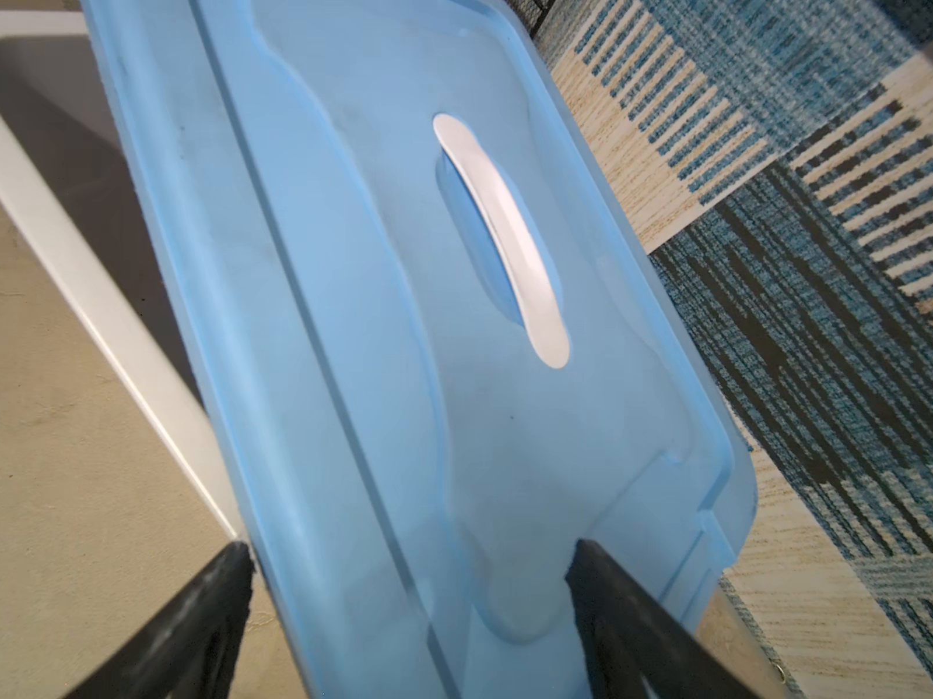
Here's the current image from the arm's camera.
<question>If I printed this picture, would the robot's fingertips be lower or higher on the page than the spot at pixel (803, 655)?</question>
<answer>Higher.</answer>
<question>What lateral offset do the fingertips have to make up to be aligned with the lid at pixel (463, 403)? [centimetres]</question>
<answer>Right by 1.8 centimetres.</answer>
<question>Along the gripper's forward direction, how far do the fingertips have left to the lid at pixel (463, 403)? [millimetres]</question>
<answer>About 46 millimetres.</answer>
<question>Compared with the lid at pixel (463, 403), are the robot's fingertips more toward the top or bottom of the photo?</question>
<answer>Bottom.</answer>
